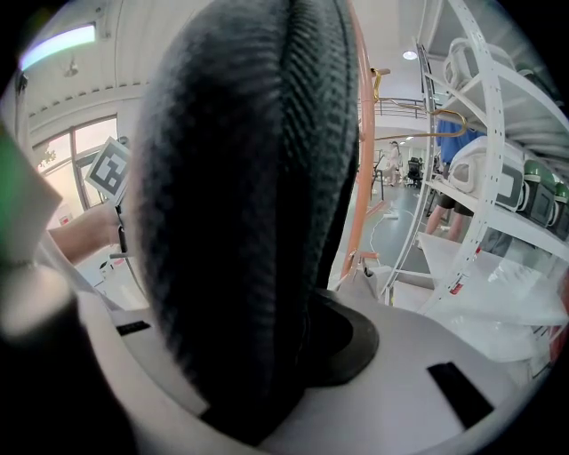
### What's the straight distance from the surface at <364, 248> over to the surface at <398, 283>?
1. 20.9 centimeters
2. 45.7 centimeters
2. 45.7 centimeters

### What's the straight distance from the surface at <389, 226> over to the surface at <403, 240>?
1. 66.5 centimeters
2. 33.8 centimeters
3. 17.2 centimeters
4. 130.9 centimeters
2. 33.8 centimeters

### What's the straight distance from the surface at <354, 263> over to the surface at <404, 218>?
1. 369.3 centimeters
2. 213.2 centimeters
2. 213.2 centimeters

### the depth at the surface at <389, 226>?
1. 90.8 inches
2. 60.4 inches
2. 60.4 inches

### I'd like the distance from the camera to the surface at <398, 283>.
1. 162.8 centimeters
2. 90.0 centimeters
2. 90.0 centimeters

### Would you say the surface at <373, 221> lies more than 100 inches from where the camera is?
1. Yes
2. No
2. No

